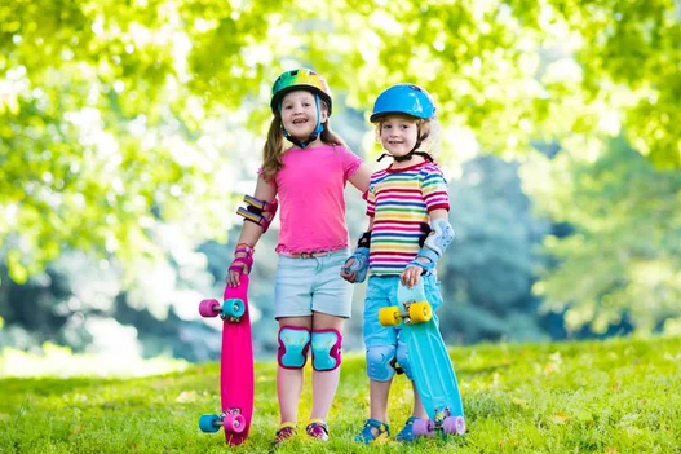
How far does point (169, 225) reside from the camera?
33.7 meters

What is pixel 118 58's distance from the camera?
17177 mm

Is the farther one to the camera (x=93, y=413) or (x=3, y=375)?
(x=3, y=375)

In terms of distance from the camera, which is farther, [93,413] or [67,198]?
[67,198]

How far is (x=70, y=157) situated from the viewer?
24868 mm

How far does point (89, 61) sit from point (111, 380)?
9.86ft

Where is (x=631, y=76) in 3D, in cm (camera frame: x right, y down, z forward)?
(280, -144, 1752)

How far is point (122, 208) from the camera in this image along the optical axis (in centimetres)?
2581

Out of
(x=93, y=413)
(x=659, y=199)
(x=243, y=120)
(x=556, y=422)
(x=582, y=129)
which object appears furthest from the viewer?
(x=659, y=199)

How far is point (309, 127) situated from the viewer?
9.47 m

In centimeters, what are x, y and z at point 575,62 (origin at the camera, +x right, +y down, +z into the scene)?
(272, -190, 2108)

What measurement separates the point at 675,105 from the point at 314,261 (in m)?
9.39

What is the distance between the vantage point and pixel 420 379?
8374mm

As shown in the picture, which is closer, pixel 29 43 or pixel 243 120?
pixel 29 43

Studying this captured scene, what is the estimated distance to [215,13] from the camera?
1653 centimetres

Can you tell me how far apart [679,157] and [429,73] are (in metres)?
2.69

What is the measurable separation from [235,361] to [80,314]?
120ft

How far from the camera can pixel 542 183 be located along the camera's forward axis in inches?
1941

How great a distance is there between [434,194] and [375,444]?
3.97 ft

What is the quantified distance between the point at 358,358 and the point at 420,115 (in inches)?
372

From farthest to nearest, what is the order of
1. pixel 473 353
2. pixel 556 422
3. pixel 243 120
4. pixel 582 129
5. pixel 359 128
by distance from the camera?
pixel 359 128 → pixel 243 120 → pixel 582 129 → pixel 473 353 → pixel 556 422

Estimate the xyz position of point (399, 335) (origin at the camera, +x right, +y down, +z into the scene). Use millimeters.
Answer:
(283, 517, 8677)

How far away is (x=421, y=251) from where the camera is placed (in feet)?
27.5
